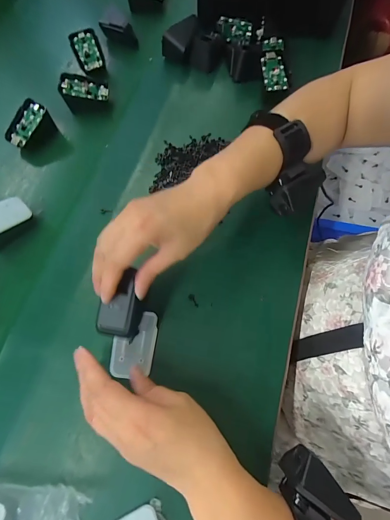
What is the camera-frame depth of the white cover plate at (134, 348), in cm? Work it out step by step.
Edge pixels: (153, 312), (144, 374)
Real size across the view ~ 6.7 cm
Apparent size = sqrt((153 - 144)**2 + (374 - 312)**2) = 63 px
Focal length ~ 290 px
Depth = focal length * real size / apparent size = 290 * 6.7 / 63 = 30.8 cm
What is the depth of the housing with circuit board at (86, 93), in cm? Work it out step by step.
Edge pixels: (57, 90), (109, 90)
Real size across the view ~ 8.0 cm
Apparent size = 109 - 57 = 52 px
Depth = focal length * real size / apparent size = 290 * 8.0 / 52 = 44.6 cm
